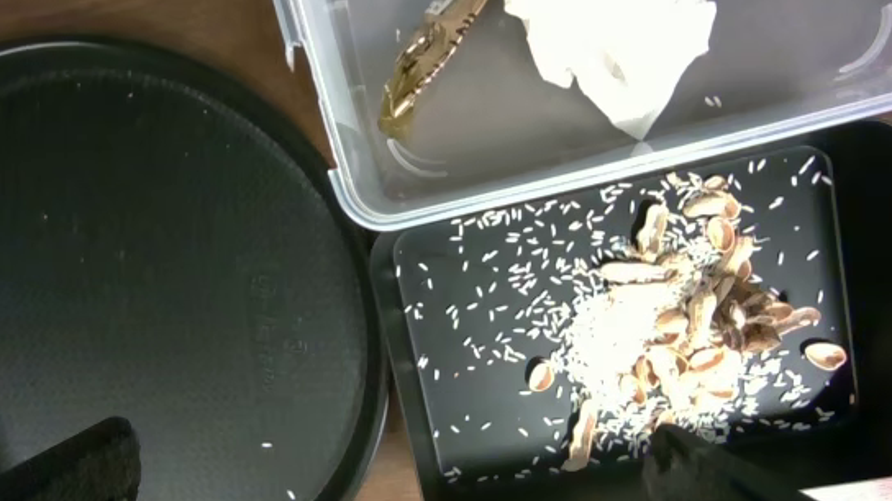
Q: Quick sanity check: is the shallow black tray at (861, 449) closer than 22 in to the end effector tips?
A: Yep.
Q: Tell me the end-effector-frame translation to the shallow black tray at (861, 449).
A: Right by 10.6 in, down by 6.1 in, forward by 6.2 in.
